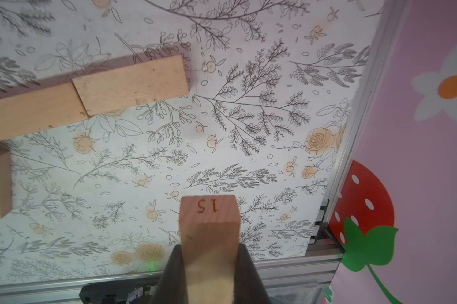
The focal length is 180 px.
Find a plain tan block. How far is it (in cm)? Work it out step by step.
Position in the image: (148, 82)
Edge pixels: (80, 97), (184, 74)
Size in pixels = sqrt((184 - 80)^2 + (97 - 74)^2) = 107 px
Actual size: about 8.9 cm
Depth = focal length * actual size / size in pixels = 180 * 8.9 / 107 = 15.0 cm
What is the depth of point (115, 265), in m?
0.264
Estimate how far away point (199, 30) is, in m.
0.150
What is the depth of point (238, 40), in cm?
15.6
